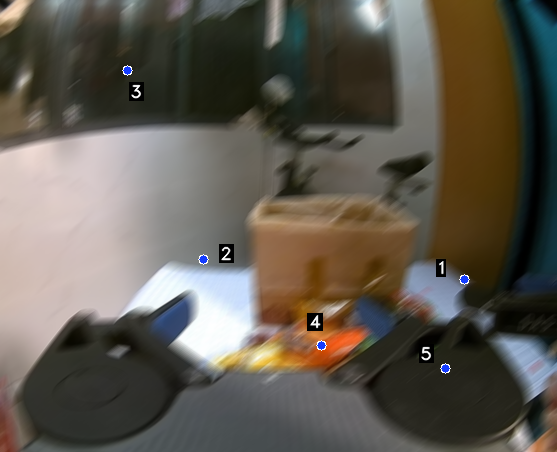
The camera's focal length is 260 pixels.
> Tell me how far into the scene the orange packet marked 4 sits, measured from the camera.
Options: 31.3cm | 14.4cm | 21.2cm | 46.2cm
31.3cm
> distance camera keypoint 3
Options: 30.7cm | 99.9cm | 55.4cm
99.9cm
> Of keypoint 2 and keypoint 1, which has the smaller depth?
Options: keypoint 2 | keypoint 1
keypoint 1
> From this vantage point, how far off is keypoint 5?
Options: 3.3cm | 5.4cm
5.4cm
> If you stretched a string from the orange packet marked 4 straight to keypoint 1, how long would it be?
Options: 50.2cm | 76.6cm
76.6cm
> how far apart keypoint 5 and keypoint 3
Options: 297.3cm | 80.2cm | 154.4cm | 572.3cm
154.4cm
